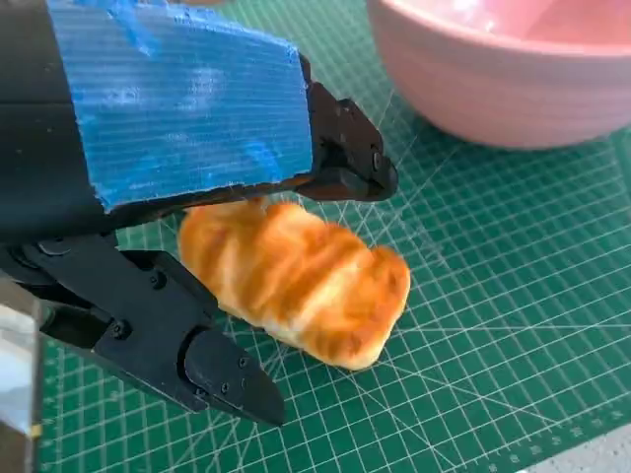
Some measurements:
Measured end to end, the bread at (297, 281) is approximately 104 millimetres.
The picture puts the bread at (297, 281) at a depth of 158 millimetres.
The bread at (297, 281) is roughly 54 millimetres across.
